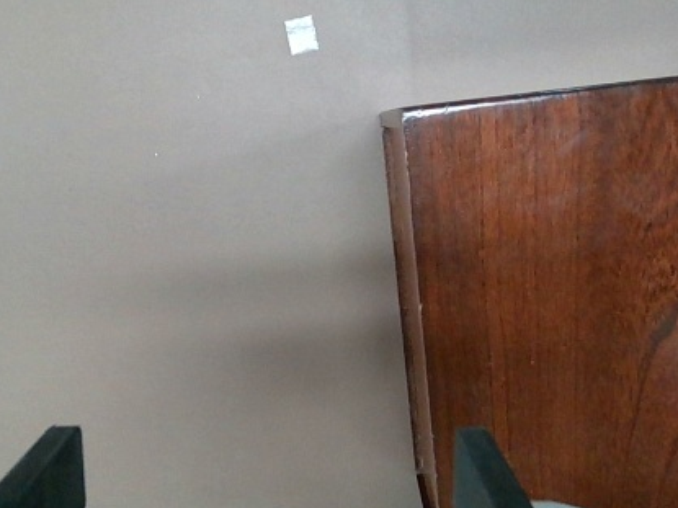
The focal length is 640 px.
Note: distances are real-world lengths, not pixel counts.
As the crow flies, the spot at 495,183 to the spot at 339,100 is twenty-three centimetres.
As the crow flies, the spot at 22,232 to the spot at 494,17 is forty-six centimetres.
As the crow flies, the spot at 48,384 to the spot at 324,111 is thirty-seven centimetres.
